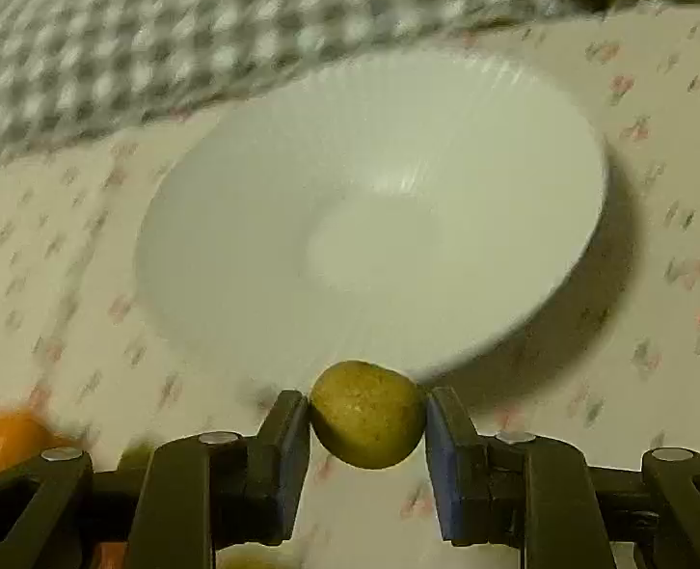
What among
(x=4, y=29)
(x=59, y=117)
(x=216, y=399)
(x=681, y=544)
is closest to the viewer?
(x=681, y=544)

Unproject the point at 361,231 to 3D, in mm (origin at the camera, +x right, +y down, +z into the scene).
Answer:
(5, -25, 344)

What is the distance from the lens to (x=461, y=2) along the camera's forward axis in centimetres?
41.4

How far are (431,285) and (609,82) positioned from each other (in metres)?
0.157

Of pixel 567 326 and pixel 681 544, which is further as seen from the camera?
pixel 567 326

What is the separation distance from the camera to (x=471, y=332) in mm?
252

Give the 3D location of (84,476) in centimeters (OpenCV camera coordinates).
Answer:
(-3.4, 2.5, 8.6)

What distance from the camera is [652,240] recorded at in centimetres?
28.7

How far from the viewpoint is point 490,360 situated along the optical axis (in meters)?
0.279

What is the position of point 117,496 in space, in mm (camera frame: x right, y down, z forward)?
(-30, 28, 88)

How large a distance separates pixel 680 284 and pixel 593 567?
0.761 feet

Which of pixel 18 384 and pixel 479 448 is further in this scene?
pixel 18 384

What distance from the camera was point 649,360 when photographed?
25.5 centimetres

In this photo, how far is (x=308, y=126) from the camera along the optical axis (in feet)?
1.230

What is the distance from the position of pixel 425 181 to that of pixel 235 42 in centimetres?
18.7

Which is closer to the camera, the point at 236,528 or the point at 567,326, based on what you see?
the point at 236,528

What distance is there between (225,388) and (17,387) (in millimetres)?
121

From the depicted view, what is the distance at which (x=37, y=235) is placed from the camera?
0.422 meters

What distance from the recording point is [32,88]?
48.5cm

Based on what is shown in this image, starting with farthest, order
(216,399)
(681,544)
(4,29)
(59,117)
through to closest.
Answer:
(4,29) → (59,117) → (216,399) → (681,544)

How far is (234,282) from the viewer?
1.065 ft

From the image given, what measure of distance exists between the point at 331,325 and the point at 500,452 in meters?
0.204

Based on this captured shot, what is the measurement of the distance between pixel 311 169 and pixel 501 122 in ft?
0.328
